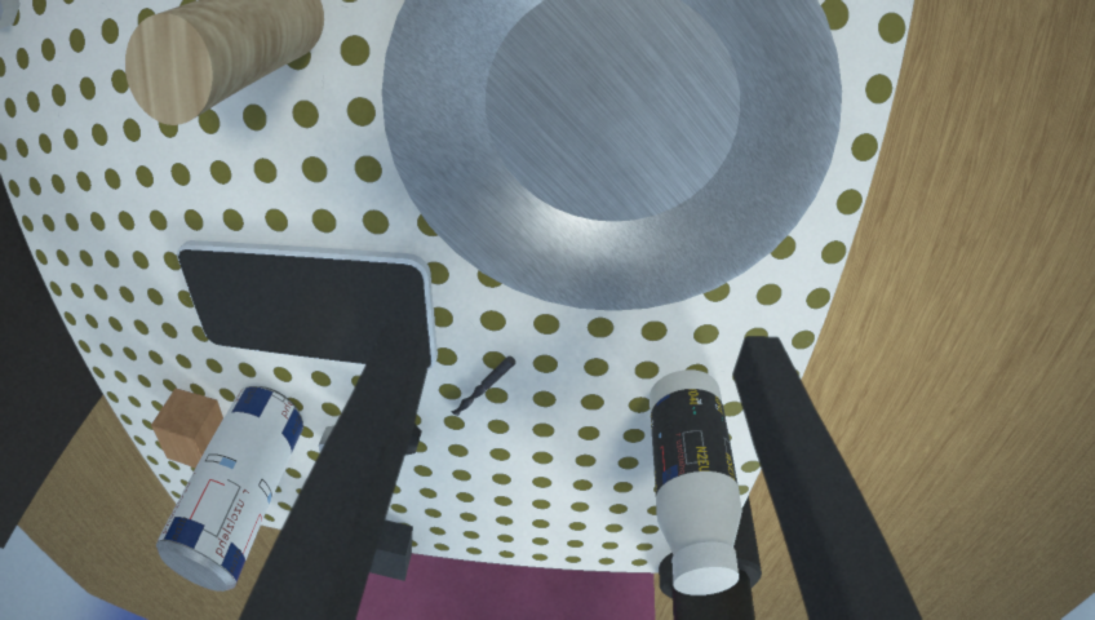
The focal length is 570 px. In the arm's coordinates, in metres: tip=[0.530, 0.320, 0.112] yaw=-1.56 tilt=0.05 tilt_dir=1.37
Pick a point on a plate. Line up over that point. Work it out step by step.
Plate: at (612, 137)
Where the gripper would land: (591, 145)
Error right in the image ≈ 0.009 m
Error up in the image ≈ 0.004 m
Image right, in the arm's axes = (cos(yaw), sin(yaw)) = (cos(-1.56), sin(-1.56)) = (0.011, -1.000)
Image up, in the arm's axes = (-sin(yaw), cos(yaw)) = (1.000, 0.011)
Move = error right × image right + error up × image up = 0.009 × (0.011, -1.000) + 0.004 × (1.000, 0.011) = (0.004, -0.009) m
New position = tip + move = (0.530, 0.320) + (0.004, -0.009) = (0.534, 0.311) m
Length of the move = √(0.004² + (-0.009)²) = 0.010 m
Lined up to begin with (within 0.02 m)? 0.010 < 0.02, so yes
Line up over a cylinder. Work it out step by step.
Cylinder: at (214, 52)
Where the gripper would land: (591, 145)
Error right in the image ≈ -0.117 m
Error up in the image ≈ 0.059 m
Image right, in the arm's axes = (cos(yaw), sin(yaw)) = (cos(-1.56), sin(-1.56)) = (0.011, -1.000)
Image up, in the arm's axes = (-sin(yaw), cos(yaw)) = (1.000, 0.011)
Move = error right × image right + error up × image up = -0.117 × (0.011, -1.000) + 0.059 × (1.000, 0.011) = (0.058, 0.118) m
New position = tip + move = (0.530, 0.320) + (0.058, 0.118) = (0.588, 0.438) m
Length of the move = √(0.058² + 0.118²) = 0.131 m
Lined up to begin with (within 0.02 m)? 0.131 ≥ 0.02, so no
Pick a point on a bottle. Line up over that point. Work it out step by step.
Bottle: at (695, 481)
Where the gripper would land: (591, 145)
Error right in the image ≈ 0.062 m
Error up in the image ≈ -0.129 m
Image right, in the arm's axes = (cos(yaw), sin(yaw)) = (cos(-1.56), sin(-1.56)) = (0.011, -1.000)
Image up, in the arm's axes = (-sin(yaw), cos(yaw)) = (1.000, 0.011)
Move = error right × image right + error up × image up = 0.062 × (0.011, -1.000) + (-0.129) × (1.000, 0.011) = (-0.128, -0.063) m
New position = tip + move = (0.530, 0.320) + (-0.128, -0.063) = (0.402, 0.257) m
Length of the move = √((-0.128)² + (-0.063)²) = 0.143 m
Lined up to begin with (within 0.02 m)? 0.143 ≥ 0.02, so no
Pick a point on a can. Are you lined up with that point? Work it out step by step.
Can: at (231, 490)
Where the gripper would land: (591, 145)
Error right in the image ≈ -0.191 m
Error up in the image ≈ -0.178 m
Image right, in the arm's axes = (cos(yaw), sin(yaw)) = (cos(-1.56), sin(-1.56)) = (0.011, -1.000)
Image up, in the arm's axes = (-sin(yaw), cos(yaw)) = (1.000, 0.011)
Move = error right × image right + error up × image up = -0.191 × (0.011, -1.000) + (-0.178) × (1.000, 0.011) = (-0.180, 0.189) m
New position = tip + move = (0.530, 0.320) + (-0.180, 0.189) = (0.350, 0.509) m
Length of the move = √((-0.180)² + 0.189²) = 0.261 m
Lined up (within 0.02 m)? 0.261 ≥ 0.02, so no
